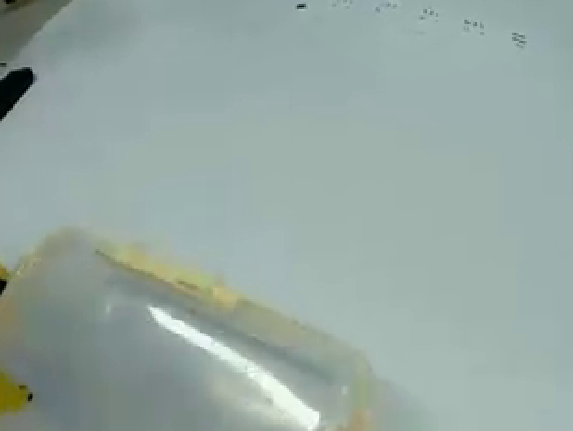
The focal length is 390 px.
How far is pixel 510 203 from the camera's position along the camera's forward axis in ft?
0.712

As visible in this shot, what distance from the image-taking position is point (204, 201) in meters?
0.258

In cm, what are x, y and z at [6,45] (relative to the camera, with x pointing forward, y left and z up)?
(266.6, 242.1, 171.5)

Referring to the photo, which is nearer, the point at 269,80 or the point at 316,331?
the point at 316,331

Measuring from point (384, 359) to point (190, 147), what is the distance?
0.663 feet

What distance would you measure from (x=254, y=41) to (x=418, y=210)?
22.6 centimetres

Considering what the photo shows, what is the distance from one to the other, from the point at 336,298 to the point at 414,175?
0.094 metres

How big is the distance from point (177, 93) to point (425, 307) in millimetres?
265

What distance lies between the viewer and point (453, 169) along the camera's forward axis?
9.28 inches

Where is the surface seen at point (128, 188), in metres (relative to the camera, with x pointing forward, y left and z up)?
(0.280, 0.118, 0.023)

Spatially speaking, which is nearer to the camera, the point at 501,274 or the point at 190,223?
the point at 501,274

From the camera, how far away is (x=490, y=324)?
0.604 ft

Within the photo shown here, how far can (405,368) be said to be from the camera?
181 millimetres

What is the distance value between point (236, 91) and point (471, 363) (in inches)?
10.20

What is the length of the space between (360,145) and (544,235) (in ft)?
0.433

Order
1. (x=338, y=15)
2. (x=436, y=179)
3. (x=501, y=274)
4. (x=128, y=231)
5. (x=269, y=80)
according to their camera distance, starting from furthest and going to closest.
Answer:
1. (x=338, y=15)
2. (x=269, y=80)
3. (x=128, y=231)
4. (x=436, y=179)
5. (x=501, y=274)

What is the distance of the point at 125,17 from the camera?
0.455 m

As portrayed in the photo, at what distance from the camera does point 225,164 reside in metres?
0.271

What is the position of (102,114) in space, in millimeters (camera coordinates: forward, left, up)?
(340, 171, 104)

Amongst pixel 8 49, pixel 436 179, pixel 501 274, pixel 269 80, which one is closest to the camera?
pixel 501 274

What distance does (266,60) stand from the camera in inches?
12.82

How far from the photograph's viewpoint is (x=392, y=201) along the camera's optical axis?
232 mm

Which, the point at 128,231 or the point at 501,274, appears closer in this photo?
the point at 501,274
